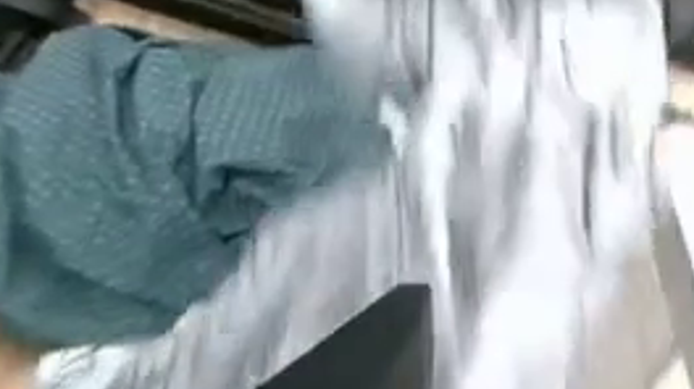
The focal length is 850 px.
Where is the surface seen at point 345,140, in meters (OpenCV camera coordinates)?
(0.002, -0.033, 0.525)

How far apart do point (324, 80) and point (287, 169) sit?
0.093m

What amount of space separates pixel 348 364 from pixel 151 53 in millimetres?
467

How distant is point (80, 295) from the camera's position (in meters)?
0.472

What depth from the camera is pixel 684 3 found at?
25.7 centimetres

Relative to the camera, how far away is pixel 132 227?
1.549 feet

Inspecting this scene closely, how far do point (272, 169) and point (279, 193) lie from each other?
0.014m

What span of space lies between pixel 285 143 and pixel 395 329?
0.414 meters

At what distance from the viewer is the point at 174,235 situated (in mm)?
474

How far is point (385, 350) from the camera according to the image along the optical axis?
0.085 meters

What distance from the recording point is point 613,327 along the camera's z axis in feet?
1.214

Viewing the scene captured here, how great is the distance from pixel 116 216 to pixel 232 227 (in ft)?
0.192

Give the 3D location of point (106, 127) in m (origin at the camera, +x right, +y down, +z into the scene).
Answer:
(-0.127, -0.037, 0.495)

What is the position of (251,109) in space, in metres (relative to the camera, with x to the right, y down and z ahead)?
(-0.052, -0.049, 0.509)

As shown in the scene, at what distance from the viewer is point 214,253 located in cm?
48.3

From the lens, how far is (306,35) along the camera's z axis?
0.711m

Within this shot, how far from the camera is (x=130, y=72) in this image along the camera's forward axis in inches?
20.61

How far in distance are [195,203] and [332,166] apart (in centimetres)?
8.2
